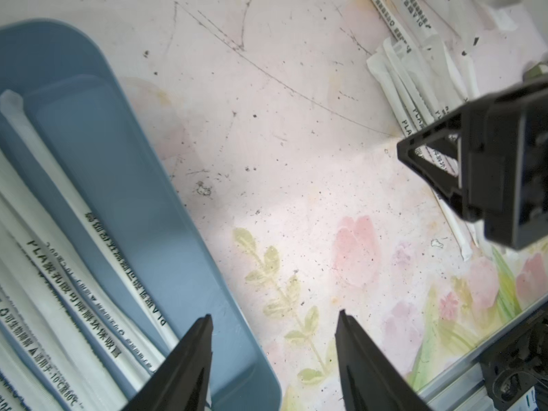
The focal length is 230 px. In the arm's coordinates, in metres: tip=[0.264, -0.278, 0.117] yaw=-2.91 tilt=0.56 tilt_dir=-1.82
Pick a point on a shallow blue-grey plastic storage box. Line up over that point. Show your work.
Shallow blue-grey plastic storage box: at (38, 59)
Where the gripper would land: (243, 270)
Gap right in the picture ≈ -0.120 m
Gap up in the picture ≈ 0.127 m
Picture right, in the arm's axes = (cos(yaw), sin(yaw)) = (cos(-2.91), sin(-2.91)) = (-0.973, -0.230)
Picture up, in the arm's axes = (-sin(yaw), cos(yaw)) = (0.230, -0.973)
Move = gap right × picture right + gap up × picture up = -0.120 × (-0.973, -0.230) + 0.127 × (0.230, -0.973) = (0.146, -0.096) m
Goal = tip + move = (0.264, -0.278) + (0.146, -0.096) = (0.410, -0.374) m
Distance to move = √(0.146² + (-0.096)²) = 0.175 m
Lined up to begin with (within 0.02 m)? 0.175 ≥ 0.02, so no
